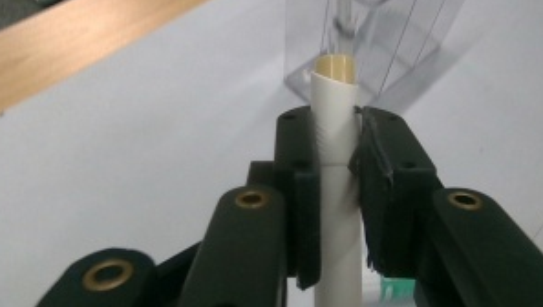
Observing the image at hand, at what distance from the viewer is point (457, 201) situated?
7.0 cm

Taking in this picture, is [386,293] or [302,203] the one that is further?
[386,293]

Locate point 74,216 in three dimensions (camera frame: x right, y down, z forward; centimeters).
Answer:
(-11.4, 3.7, 23.9)

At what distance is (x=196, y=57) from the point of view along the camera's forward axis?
308mm

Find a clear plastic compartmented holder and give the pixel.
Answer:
(379, 15)

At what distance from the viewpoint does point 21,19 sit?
4.091 ft

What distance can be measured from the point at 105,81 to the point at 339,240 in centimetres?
25.2

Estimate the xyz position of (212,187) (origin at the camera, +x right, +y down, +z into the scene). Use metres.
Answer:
(-0.036, 0.021, 0.249)

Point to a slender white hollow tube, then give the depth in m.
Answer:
[337, 262], 0.092 m

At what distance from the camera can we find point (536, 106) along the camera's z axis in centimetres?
28.4

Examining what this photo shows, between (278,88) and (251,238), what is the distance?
9.33 inches

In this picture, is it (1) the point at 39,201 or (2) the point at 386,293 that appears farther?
(1) the point at 39,201

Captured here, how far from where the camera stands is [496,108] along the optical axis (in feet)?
0.926

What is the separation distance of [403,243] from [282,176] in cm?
2.8

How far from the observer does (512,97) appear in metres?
0.288

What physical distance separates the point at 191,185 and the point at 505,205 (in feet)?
0.657

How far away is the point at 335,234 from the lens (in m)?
0.093

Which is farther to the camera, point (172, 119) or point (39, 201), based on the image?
point (172, 119)

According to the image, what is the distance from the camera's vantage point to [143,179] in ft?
0.827
